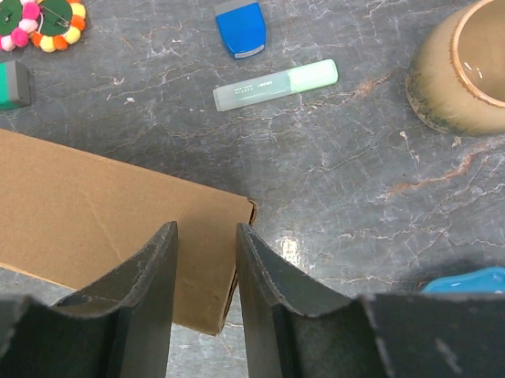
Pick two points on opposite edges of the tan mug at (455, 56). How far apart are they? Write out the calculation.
Real size ≈ 8.9 cm
Edge pixels: (455, 13), (455, 132)
Size in the image = 132 - 13 = 119 px
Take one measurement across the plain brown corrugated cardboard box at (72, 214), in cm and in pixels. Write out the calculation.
Real size ≈ 6.3 cm
Edge pixels: (54, 281), (90, 154)
Size in the image = sqrt((90 - 54)^2 + (281 - 154)^2) = 132 px
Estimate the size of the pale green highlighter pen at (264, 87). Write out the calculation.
Real size ≈ 11.5 cm
Edge pixels: (214, 100), (336, 70)
Size in the image = sqrt((336 - 214)^2 + (100 - 70)^2) = 126 px
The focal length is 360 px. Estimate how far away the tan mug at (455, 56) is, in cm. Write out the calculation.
Distance from the camera = focal length * real size / size in the image = 360 * 8.9 / 119 = 26.9 cm
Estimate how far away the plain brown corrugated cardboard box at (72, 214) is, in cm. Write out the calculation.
Distance from the camera = focal length * real size / size in the image = 360 * 6.3 / 132 = 17.2 cm
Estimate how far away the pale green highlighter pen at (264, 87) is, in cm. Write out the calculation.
Distance from the camera = focal length * real size / size in the image = 360 * 11.5 / 126 = 32.9 cm
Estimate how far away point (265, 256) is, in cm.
10.4
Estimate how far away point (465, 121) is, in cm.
26.5
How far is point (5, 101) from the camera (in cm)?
35.7
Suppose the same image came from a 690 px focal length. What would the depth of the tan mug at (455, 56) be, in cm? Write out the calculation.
Distance from the camera = focal length * real size / size in the image = 690 * 8.9 / 119 = 51.6 cm
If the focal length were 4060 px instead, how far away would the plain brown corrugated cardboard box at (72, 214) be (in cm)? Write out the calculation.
Distance from the camera = focal length * real size / size in the image = 4060 * 6.3 / 132 = 193.8 cm
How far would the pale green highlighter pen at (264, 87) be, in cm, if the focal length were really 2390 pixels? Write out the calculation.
Distance from the camera = focal length * real size / size in the image = 2390 * 11.5 / 126 = 218.1 cm
